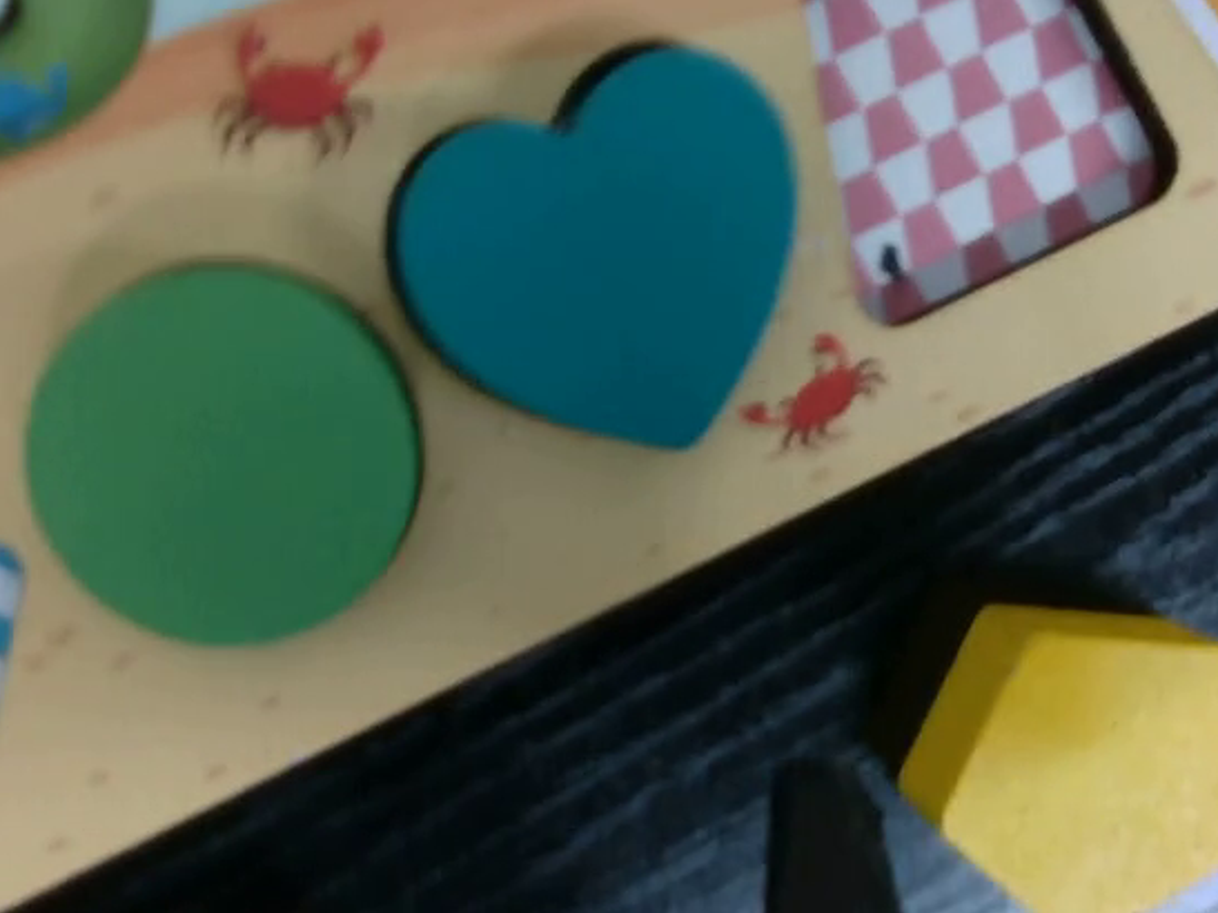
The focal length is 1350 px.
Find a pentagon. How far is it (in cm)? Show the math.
Position in the image: (1081, 764)
Opposite edges: (1025, 905), (1166, 622)
Apparent size = √((1166 − 1025)² + (905 − 622)²) = 316 px
True size ≈ 3.4 cm
Depth = focal length × true size ÷ apparent size = 1350 × 3.4 ÷ 316 = 14.5 cm
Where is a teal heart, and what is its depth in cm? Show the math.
Position in the image: (602, 241)
Opposite edges: (519, 406), (670, 44)
Apparent size = √((670 − 519)² + (406 − 44)²) = 392 px
True size ≈ 3.5 cm
Depth = focal length × true size ÷ apparent size = 1350 × 3.5 ÷ 392 = 12.1 cm
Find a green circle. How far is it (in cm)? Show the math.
Position in the image: (223, 453)
Opposite edges: (27, 454), (421, 454)
Apparent size = 421 − 27 = 394 px
True size ≈ 3.5 cm
Depth = focal length × true size ÷ apparent size = 1350 × 3.5 ÷ 394 = 12.0 cm
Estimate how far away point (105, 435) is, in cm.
12.2
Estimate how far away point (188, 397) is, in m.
0.122
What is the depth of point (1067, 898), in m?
0.147
